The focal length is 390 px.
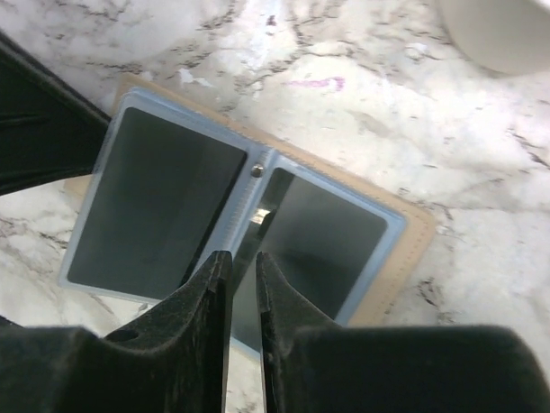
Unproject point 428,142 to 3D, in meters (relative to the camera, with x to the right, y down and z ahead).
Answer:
(0.063, -0.027, 0.164)

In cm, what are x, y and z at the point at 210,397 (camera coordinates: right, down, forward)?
(-1.5, 4.5, 9.0)

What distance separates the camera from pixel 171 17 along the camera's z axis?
0.18 meters

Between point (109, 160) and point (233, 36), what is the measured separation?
0.08 m

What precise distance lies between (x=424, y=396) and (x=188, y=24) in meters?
0.18

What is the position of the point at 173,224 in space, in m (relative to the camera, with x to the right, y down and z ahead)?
(-0.046, 0.008, 0.174)

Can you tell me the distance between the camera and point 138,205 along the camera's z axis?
0.549ft

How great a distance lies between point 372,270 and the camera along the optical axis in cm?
17.5

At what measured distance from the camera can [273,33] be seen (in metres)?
0.17

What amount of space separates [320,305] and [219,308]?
8.5 centimetres

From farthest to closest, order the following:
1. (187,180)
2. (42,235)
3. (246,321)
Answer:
(42,235), (246,321), (187,180)

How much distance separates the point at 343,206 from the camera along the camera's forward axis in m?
0.17

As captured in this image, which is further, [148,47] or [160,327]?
[148,47]

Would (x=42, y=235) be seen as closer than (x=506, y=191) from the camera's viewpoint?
No

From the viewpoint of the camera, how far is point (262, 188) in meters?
0.18

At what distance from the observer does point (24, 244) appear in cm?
22.3

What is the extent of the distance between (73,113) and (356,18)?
116 millimetres

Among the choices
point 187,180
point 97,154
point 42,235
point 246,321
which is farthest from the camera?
point 42,235

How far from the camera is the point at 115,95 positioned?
19.1 cm

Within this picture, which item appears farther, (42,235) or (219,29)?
(42,235)

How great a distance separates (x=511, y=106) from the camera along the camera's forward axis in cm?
15.5

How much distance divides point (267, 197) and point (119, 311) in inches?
4.45

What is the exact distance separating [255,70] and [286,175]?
0.160 ft
